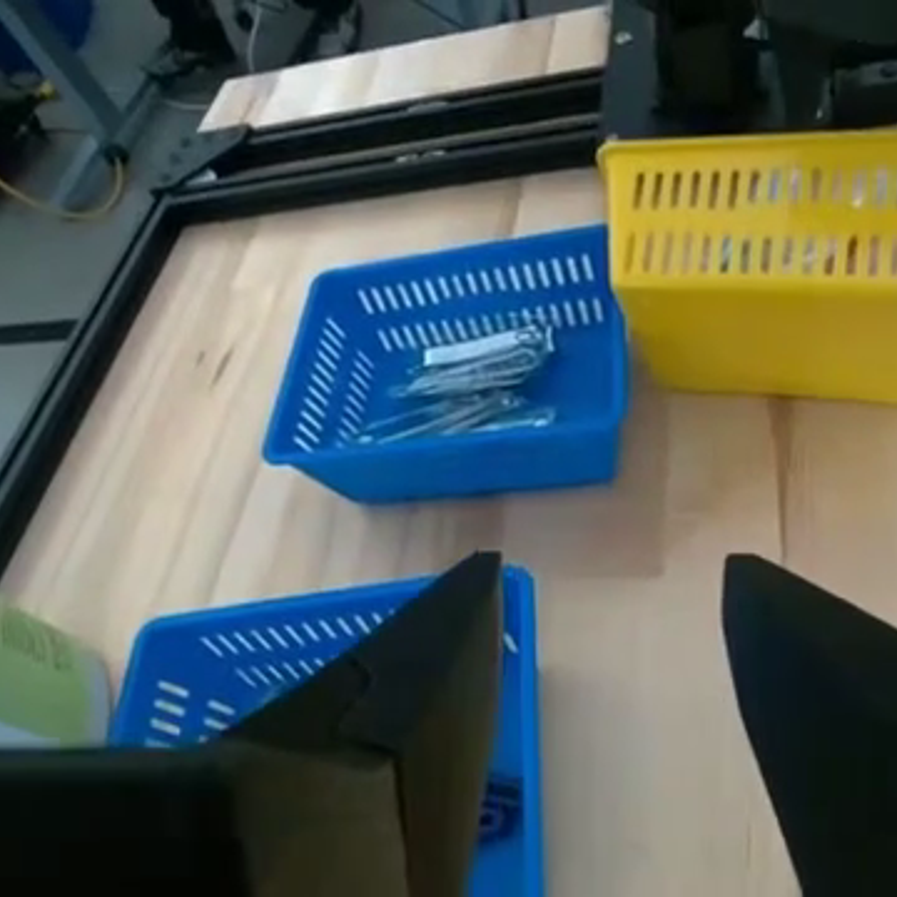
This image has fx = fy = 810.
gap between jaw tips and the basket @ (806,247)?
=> I'd put it at 0.222 meters.
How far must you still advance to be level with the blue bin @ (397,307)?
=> Still 0.302 meters.
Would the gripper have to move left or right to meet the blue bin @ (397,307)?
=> For the blue bin @ (397,307), it's left.
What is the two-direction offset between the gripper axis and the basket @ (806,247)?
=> It's 0.084 meters to the right and 0.027 meters up.
